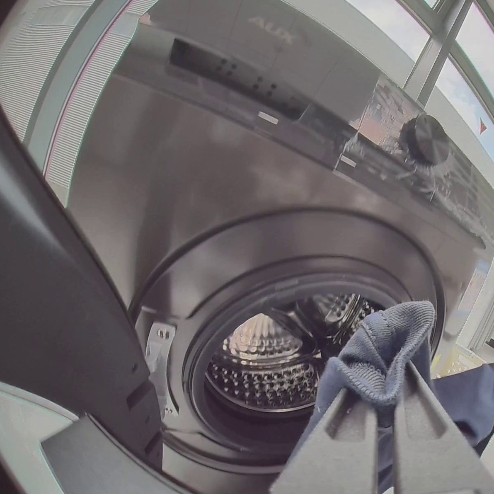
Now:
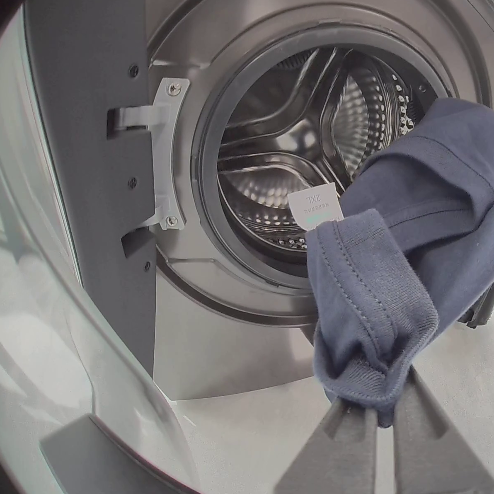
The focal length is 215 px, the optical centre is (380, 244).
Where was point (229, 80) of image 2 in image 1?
[208, 335]
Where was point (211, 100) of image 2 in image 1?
[195, 346]
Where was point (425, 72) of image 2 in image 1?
[377, 299]
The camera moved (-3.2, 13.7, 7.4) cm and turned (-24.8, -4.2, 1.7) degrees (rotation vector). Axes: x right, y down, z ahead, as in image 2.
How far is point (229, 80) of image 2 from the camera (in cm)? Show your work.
Match in image 1: (208, 335)
Lens distortion: too large to triangulate
Depth ≈ 11.6 cm
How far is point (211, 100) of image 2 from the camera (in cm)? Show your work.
Match in image 1: (195, 346)
Lens distortion: too large to triangulate
Depth ≈ 11.8 cm
